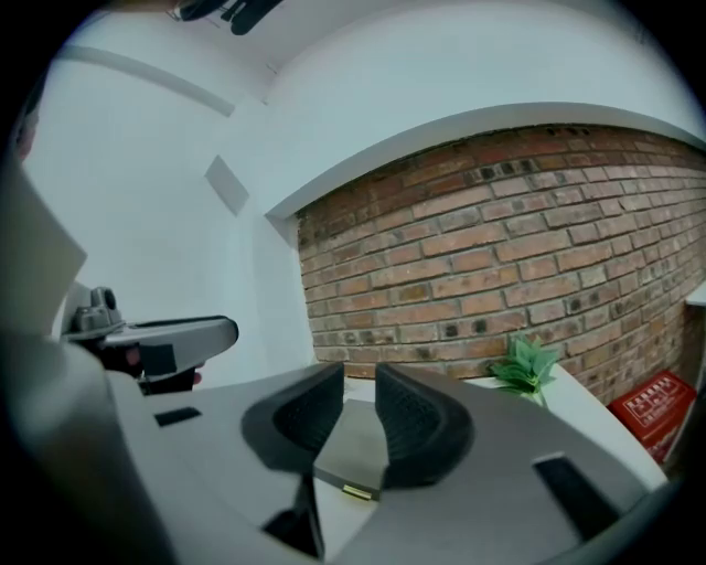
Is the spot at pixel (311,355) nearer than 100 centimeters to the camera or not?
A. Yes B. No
A

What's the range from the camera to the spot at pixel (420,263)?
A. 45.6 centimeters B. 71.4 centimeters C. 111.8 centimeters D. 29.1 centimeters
A

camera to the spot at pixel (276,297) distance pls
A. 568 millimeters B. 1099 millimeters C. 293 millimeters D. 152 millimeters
A

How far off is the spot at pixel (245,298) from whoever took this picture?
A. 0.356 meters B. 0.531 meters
B

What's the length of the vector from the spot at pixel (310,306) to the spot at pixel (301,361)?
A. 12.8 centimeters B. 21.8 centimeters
B

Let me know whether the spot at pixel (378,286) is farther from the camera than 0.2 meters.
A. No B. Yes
B

